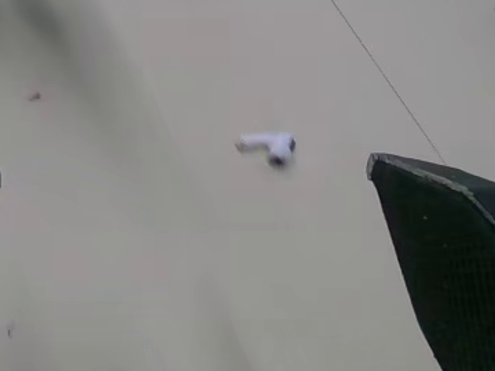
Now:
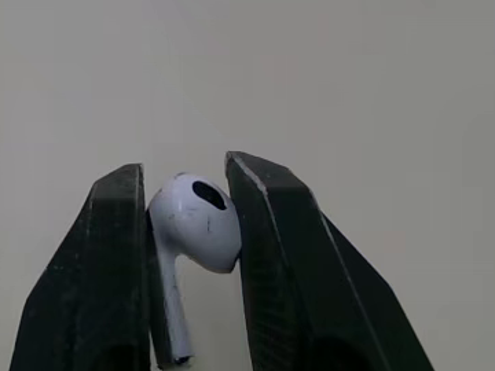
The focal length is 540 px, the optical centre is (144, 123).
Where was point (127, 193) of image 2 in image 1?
on the gripper
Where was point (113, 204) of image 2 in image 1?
on the gripper
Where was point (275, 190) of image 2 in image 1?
on the gripper
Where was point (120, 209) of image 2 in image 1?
on the gripper
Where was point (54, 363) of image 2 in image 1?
on the gripper
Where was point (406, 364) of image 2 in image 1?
on the gripper
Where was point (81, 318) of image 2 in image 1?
on the gripper
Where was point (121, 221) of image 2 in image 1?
on the gripper
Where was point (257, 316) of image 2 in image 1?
on the gripper
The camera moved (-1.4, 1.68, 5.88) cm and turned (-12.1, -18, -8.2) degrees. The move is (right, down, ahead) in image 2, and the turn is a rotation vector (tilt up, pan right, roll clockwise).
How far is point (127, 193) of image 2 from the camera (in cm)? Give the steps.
In image 1: it moves with the camera, so can't triangulate
Depth ≈ 7.9 cm
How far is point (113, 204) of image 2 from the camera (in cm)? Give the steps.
In image 1: it moves with the camera, so can't triangulate
Depth ≈ 7.7 cm
